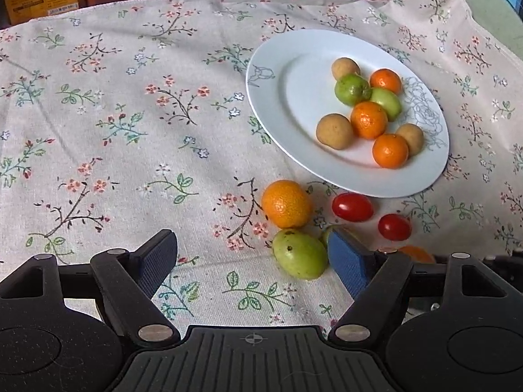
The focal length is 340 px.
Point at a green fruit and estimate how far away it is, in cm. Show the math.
Position in the image: (300, 254)
Opposite edges: (289, 274), (308, 235)
Size in pixels = √((308 - 289)² + (274 - 235)²) = 43 px
True size ≈ 2.6 cm
Distance = focal length · true size / size in pixels = 340 · 2.6 / 43 = 20.6 cm
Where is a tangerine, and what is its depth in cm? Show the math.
Position in the image: (368, 118)
Opposite edges: (363, 138), (373, 102)
Size in pixels = √((373 - 363)² + (138 - 102)²) = 37 px
True size ≈ 3.1 cm
Distance = focal length · true size / size in pixels = 340 · 3.1 / 37 = 28.5 cm
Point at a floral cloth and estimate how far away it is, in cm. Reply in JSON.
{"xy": [105, 126], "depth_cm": 24.4}
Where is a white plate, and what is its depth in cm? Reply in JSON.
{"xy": [290, 81], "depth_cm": 30.2}
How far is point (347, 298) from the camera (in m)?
0.199
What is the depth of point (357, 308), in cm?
6.9
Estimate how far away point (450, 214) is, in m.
0.252
